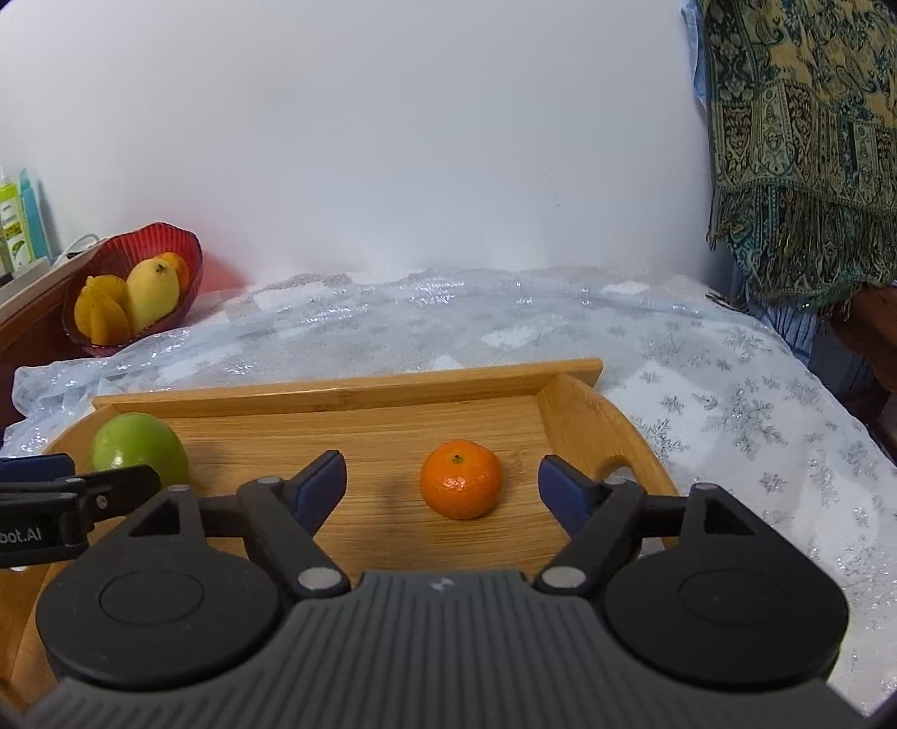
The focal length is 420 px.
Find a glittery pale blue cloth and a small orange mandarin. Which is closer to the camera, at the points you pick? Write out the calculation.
Glittery pale blue cloth: pixel (561, 337), depth ≈ 33.6 cm
Small orange mandarin: pixel (461, 478), depth ≈ 17.0 cm
Compare the depths: 17.0 < 33.6
Closer: small orange mandarin
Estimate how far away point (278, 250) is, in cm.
55.6
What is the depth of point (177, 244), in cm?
47.2
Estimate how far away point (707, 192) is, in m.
0.491
